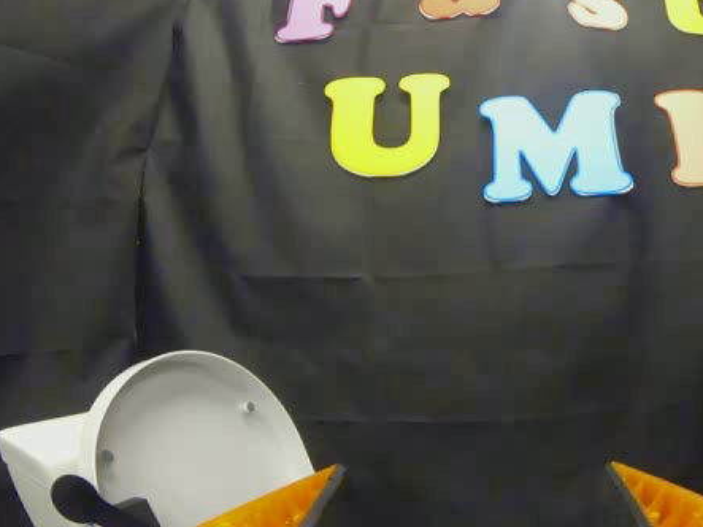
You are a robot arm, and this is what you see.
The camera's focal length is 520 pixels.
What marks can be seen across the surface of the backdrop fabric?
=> The fabric has creases and fold lines running across it.
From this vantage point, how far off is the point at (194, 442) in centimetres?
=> Maybe 53 centimetres.
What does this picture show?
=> A dark cloth backdrop with colourful cut-out letters hangs behind a rounded, pale plastic object, with orange gripper fingers at the bottom edge.
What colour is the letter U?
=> The letter U is yellow.
